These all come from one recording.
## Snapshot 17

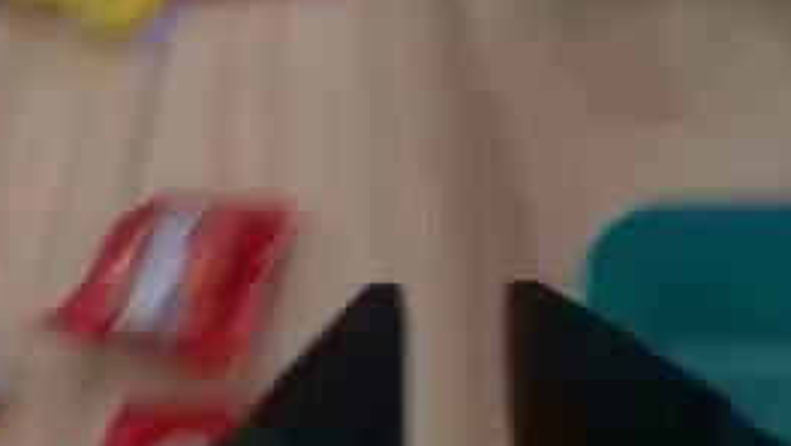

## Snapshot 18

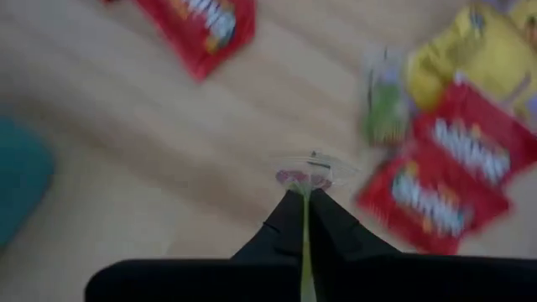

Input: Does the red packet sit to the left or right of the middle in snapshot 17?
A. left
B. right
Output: A
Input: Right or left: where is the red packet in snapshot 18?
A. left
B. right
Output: B
